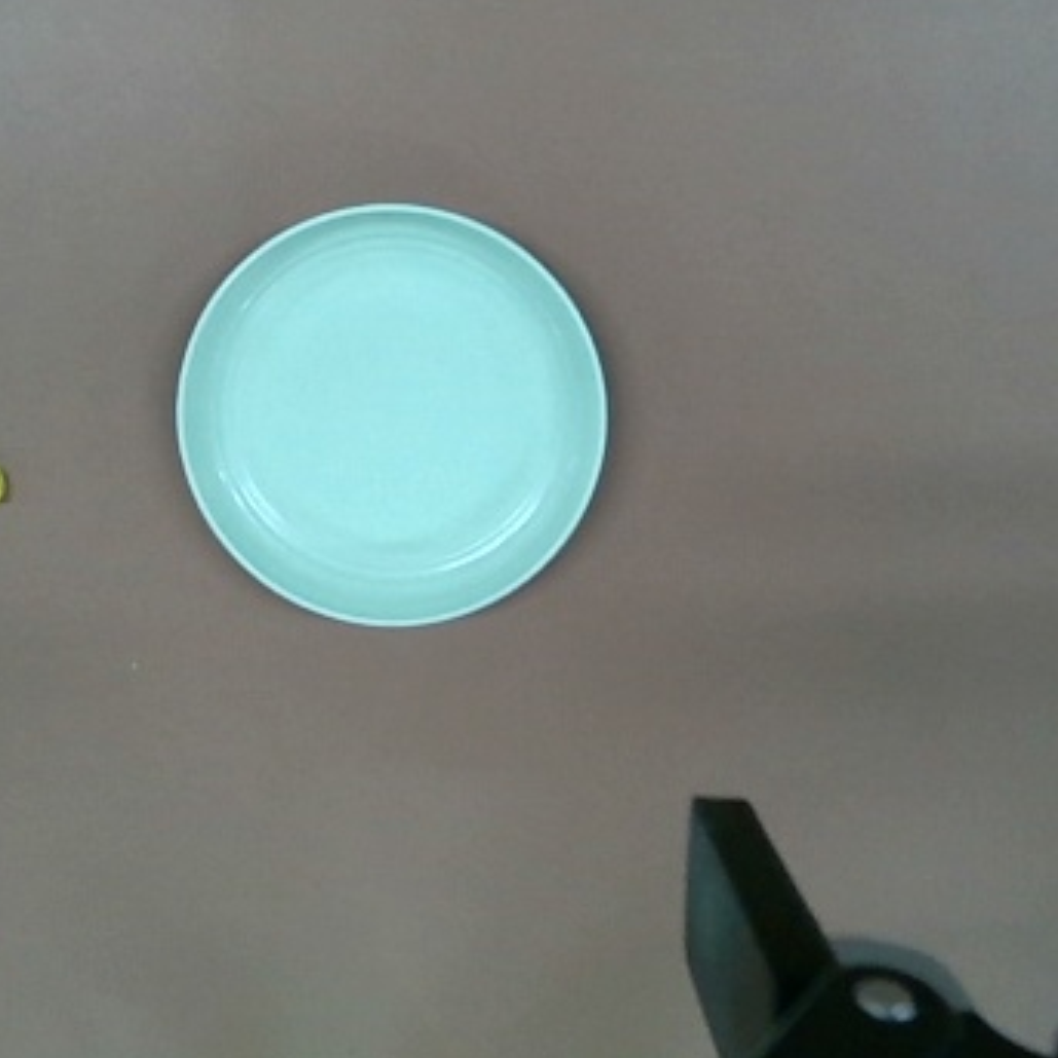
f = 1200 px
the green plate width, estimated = 200 millimeters
